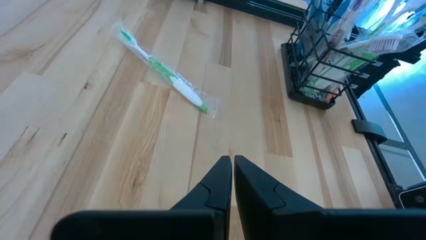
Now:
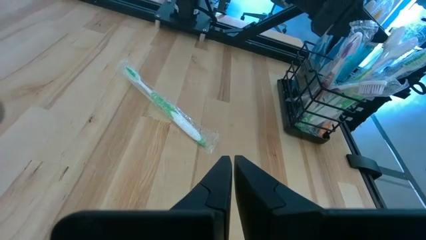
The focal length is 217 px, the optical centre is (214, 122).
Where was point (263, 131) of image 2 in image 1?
[266, 97]
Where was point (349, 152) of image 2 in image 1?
[354, 117]
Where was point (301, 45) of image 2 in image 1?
[305, 7]
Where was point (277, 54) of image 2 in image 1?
[281, 17]
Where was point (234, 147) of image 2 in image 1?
[237, 113]
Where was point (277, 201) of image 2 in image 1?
on the gripper
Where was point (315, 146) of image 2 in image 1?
[319, 111]
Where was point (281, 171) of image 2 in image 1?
[285, 137]
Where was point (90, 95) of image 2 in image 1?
[84, 60]
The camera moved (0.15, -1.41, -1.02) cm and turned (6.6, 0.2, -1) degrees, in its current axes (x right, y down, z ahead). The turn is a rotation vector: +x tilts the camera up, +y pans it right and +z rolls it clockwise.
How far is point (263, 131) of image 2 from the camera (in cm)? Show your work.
Match in image 1: (266, 97)
Lens distortion: small
Corrected for the turn = (266, 97) rotated by (-6.6, -0.2, 1) degrees = (265, 123)
Shift in y = 123 - 131 = -8 px, too small to triangulate
Depth ~ 35.6 cm
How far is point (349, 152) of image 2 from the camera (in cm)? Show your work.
Match in image 1: (354, 117)
Lens distortion: small
Corrected for the turn = (354, 117) rotated by (-6.6, -0.2, 1) degrees = (353, 144)
Shift in y = 144 - 152 = -8 px, too small to triangulate
Depth ~ 38.0 cm
